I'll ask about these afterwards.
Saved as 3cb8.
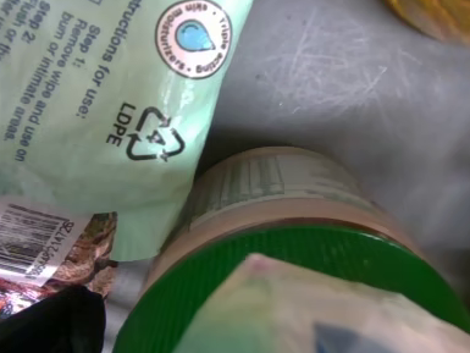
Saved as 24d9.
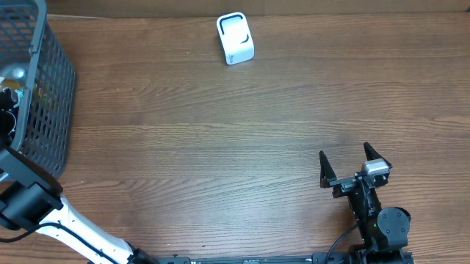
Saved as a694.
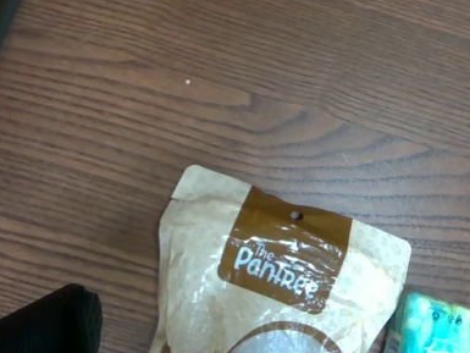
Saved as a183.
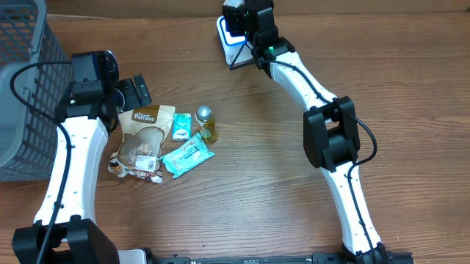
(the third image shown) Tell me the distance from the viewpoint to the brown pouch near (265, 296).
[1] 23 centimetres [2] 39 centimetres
1
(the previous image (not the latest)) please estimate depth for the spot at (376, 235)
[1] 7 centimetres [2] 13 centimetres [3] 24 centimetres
3
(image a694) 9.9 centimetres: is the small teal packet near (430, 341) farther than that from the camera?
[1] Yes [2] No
1
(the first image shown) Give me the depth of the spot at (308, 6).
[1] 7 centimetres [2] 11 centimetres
2
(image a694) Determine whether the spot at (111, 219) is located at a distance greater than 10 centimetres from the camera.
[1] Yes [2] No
1
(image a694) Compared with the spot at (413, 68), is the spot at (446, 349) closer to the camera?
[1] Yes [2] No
1
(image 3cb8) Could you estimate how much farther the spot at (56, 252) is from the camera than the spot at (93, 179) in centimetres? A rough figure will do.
3 centimetres.
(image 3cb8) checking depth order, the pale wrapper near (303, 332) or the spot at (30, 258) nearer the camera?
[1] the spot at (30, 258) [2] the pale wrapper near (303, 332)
2
